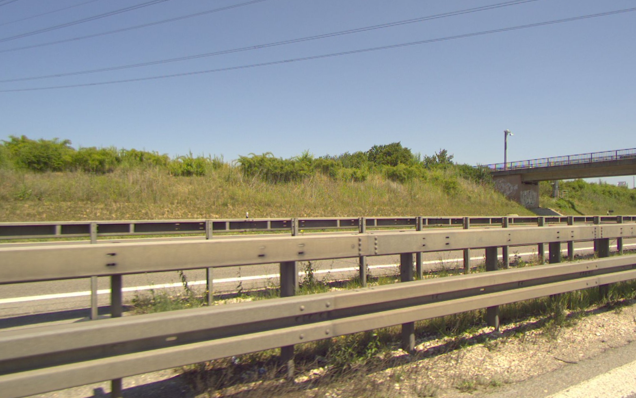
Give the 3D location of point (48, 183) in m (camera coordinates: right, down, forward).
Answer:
(-16.97, -0.90, 24.79)

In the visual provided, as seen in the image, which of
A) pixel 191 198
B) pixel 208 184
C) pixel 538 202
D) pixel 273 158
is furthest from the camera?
pixel 538 202

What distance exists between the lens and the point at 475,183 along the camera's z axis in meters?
53.3

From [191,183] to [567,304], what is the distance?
94.2 ft

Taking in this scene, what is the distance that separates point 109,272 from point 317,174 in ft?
122

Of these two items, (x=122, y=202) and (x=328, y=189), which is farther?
(x=328, y=189)

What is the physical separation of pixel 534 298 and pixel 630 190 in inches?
3690

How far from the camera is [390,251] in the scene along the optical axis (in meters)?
3.65

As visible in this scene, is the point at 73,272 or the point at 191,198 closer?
the point at 73,272

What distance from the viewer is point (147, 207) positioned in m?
26.4

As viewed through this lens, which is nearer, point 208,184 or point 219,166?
point 208,184

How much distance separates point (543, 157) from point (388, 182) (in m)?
22.0

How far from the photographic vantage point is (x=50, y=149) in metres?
27.0

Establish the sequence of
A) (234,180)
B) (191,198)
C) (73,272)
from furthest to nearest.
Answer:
(234,180) > (191,198) > (73,272)

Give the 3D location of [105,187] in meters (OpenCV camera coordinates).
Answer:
(-14.03, -0.73, 26.08)

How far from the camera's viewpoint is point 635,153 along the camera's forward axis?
51413 mm

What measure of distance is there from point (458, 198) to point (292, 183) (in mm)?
20741

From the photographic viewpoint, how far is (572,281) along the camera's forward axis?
492cm

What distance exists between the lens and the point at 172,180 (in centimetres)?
3051

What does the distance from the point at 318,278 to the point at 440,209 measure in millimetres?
35530

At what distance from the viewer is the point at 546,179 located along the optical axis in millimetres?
59125

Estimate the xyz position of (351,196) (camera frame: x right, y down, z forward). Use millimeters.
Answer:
(3129, -220, 37039)

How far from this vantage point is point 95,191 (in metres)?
25.6
